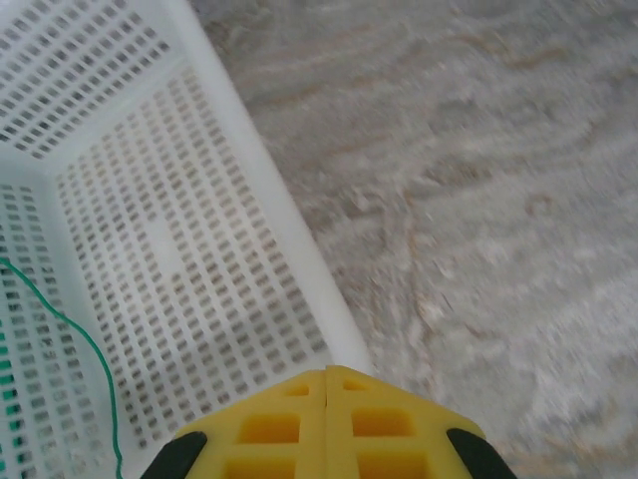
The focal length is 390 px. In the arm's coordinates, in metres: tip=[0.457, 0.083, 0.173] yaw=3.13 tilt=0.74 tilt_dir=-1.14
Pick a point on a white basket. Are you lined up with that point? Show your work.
White basket: at (150, 217)
Spot straight below the gripper: (417, 346)
Gap right in the picture ≈ -0.201 m
Gap up in the picture ≈ 0.102 m
Picture right, in the arm's axes = (cos(yaw), sin(yaw)) = (cos(3.13), sin(3.13)) = (-1.000, 0.012)
Picture up, in the arm's axes = (-sin(yaw), cos(yaw)) = (-0.012, -1.000)
Move = gap right × picture right + gap up × picture up = -0.201 × (-1.000, 0.012) + 0.102 × (-0.012, -1.000) = (0.200, -0.104) m
New position = tip + move = (0.457, 0.083) + (0.200, -0.104) = (0.657, -0.021) m
Length of the move = √(0.200² + (-0.104)²) = 0.225 m
Lined up (within 0.02 m)? 0.225 ≥ 0.02, so no
